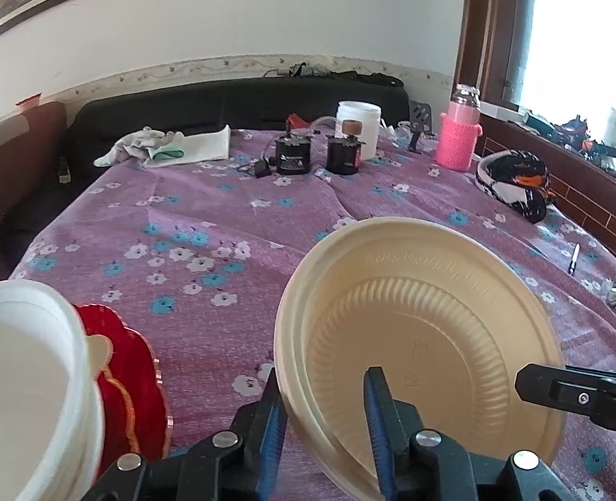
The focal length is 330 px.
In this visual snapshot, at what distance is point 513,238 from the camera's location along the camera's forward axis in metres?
0.373

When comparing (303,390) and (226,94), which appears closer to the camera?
(303,390)

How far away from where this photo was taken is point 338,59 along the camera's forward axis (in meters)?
1.620

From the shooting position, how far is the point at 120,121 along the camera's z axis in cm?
134.4

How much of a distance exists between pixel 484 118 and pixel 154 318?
1576 mm

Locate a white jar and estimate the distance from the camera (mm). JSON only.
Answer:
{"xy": [369, 131], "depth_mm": 587}

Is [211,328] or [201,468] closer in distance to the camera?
[201,468]

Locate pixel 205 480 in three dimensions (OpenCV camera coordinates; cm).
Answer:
(-2.5, 5.1, 5.8)

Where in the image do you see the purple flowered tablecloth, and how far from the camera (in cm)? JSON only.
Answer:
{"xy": [204, 232], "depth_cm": 34.4}

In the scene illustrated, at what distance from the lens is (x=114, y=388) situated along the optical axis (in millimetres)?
150

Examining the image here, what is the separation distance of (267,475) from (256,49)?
6.163 feet

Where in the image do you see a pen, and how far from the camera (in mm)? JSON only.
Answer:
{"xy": [574, 258], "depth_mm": 362}

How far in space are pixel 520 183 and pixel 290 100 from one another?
1.272 m

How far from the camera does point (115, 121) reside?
4.375 feet

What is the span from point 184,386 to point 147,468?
0.465 feet

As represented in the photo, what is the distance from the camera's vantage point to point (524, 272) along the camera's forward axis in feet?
1.076

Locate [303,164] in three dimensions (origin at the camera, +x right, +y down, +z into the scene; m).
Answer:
(-0.008, -0.142, 0.524)

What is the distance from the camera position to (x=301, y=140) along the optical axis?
0.519m

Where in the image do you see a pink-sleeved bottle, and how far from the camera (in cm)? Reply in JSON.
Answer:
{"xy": [460, 137], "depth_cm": 58.6}

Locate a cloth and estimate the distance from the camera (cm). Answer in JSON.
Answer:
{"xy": [162, 148], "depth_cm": 59.1}

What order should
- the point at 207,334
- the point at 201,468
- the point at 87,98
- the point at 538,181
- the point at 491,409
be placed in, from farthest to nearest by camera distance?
the point at 87,98 > the point at 538,181 > the point at 207,334 > the point at 491,409 > the point at 201,468

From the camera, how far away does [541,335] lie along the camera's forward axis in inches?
5.42
